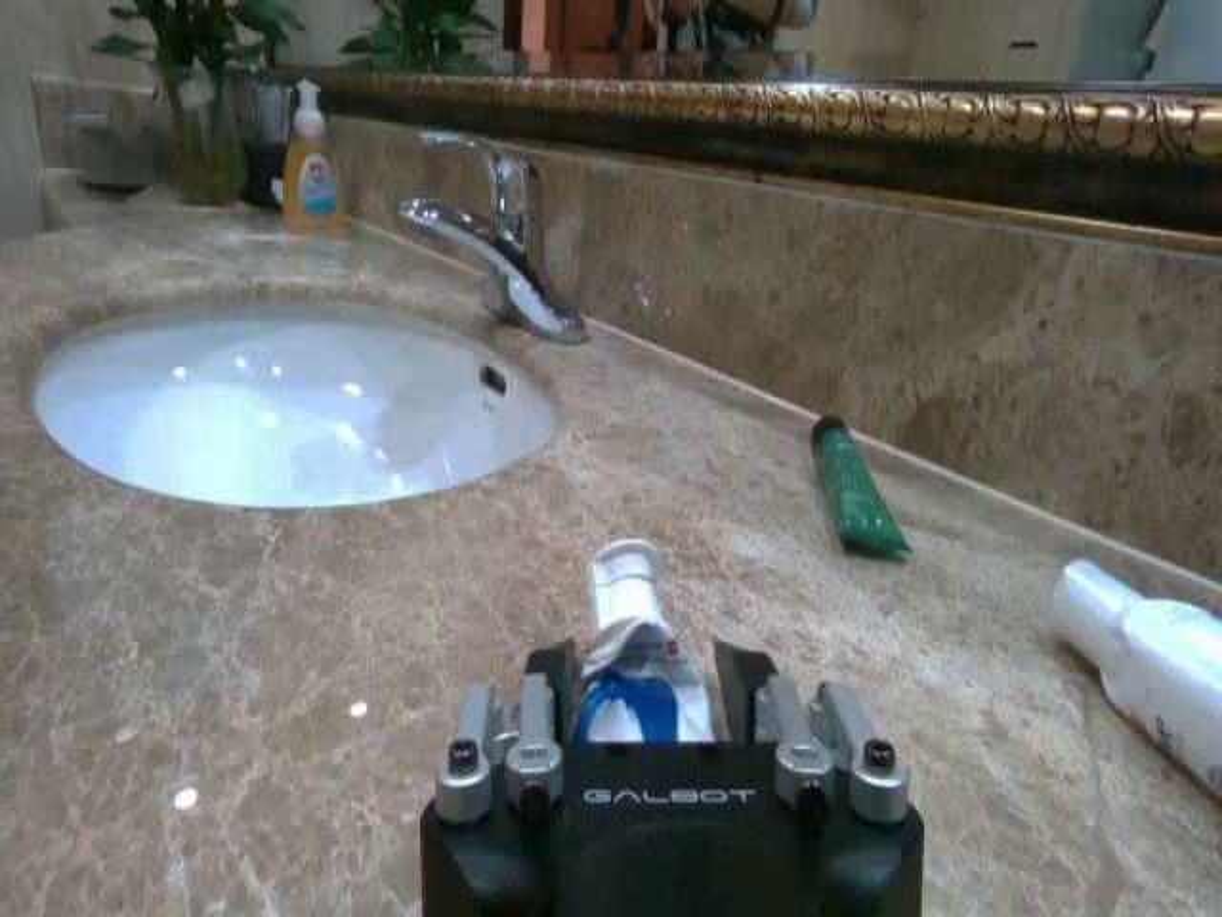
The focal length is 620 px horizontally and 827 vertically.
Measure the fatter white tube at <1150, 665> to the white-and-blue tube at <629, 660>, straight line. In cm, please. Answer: A string stretched from the fatter white tube at <1150, 665> to the white-and-blue tube at <629, 660> would measure 18.9 cm.
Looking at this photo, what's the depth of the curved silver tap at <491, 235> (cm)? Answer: From the viewpoint of this photo, the curved silver tap at <491, 235> is 56.5 cm away.
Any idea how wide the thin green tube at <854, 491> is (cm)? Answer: The breadth of the thin green tube at <854, 491> is about 2.9 cm.
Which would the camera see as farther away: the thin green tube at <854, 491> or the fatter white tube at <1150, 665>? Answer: Comparing the fatter white tube at <1150, 665> and the thin green tube at <854, 491>, the more distant object is the thin green tube.
